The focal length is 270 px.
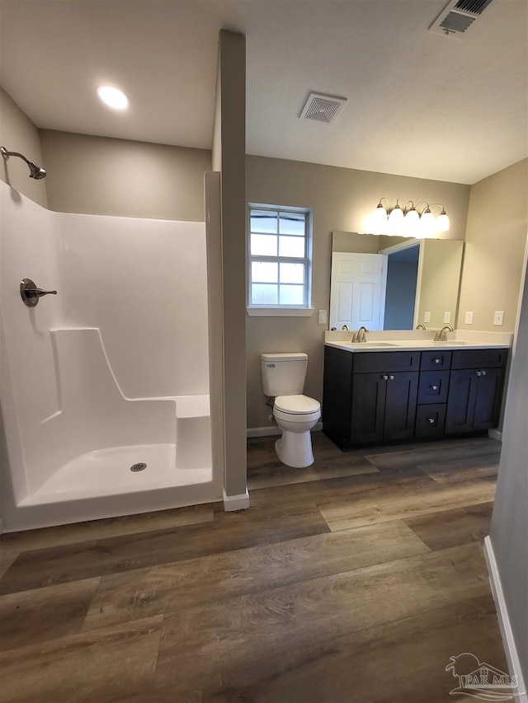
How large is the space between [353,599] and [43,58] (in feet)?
9.45

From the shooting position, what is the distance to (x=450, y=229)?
261cm

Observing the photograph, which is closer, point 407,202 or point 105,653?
point 105,653

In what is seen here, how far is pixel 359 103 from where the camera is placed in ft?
5.32

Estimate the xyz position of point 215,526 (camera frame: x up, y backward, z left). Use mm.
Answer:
(-915, -1387, 252)

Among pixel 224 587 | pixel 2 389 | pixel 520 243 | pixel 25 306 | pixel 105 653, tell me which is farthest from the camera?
pixel 520 243

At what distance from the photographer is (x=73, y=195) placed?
192cm

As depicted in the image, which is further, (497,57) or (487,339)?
(487,339)

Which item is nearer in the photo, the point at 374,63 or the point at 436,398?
the point at 374,63

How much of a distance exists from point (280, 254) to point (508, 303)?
2014 millimetres

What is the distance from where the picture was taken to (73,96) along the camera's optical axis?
1579mm

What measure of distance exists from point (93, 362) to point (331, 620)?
2.01 m

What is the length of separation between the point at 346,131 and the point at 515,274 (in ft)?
5.89

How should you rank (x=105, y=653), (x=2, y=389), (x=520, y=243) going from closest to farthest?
(x=105, y=653) → (x=2, y=389) → (x=520, y=243)

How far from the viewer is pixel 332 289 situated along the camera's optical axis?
2.40 meters

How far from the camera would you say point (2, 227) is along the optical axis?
4.52 ft

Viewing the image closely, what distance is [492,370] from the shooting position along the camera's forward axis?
7.57ft

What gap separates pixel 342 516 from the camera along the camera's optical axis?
1.46 meters

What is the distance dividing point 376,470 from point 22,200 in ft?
9.27

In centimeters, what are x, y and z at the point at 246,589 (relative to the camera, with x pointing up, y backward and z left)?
(-95, -105, 7)

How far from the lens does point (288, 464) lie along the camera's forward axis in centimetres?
194

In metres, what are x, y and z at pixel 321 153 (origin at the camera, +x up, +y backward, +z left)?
(1.58, -2.11, -0.46)

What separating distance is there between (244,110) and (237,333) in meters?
1.07
